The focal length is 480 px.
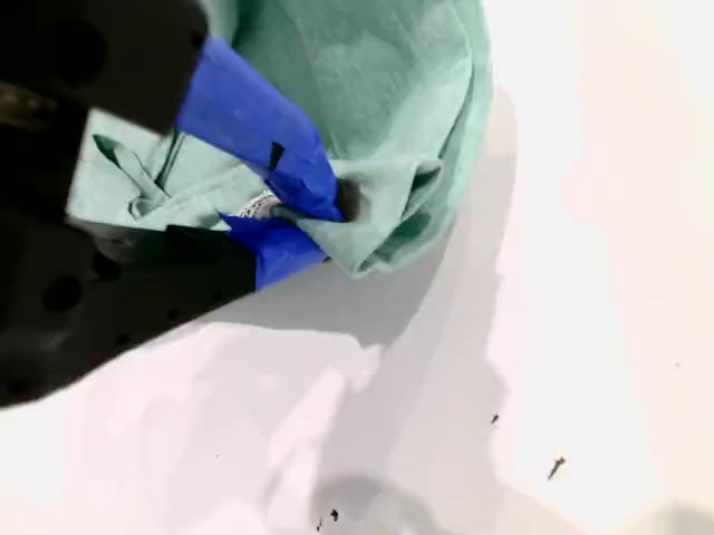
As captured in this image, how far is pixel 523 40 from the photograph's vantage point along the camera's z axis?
0.145m

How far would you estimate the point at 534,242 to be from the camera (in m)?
0.139

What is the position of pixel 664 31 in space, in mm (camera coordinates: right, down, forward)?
(72, -63, 125)

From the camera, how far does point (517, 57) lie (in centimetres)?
14.6

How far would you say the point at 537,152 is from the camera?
142 mm

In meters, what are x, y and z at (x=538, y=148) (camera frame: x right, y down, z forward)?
(0.046, -0.035, 0.141)

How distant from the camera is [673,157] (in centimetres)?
12.2

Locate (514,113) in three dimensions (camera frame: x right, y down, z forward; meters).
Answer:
(0.040, -0.048, 0.145)

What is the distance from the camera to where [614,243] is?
128 millimetres

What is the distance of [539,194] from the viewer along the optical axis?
0.141 metres

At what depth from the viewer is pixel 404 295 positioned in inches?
6.37

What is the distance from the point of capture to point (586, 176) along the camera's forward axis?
13.3cm
